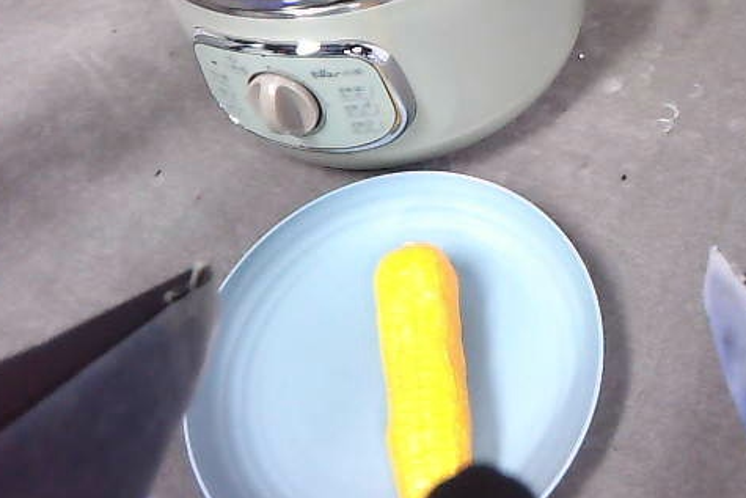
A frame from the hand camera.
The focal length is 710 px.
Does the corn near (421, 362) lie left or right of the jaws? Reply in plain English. Hmm, left.
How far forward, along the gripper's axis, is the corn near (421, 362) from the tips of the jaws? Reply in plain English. Around 5.6 inches forward.
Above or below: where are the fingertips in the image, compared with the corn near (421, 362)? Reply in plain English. In the image, the fingertips are above the corn near (421, 362).
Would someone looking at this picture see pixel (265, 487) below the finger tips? Yes.
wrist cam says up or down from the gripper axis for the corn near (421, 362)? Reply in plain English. It's down.
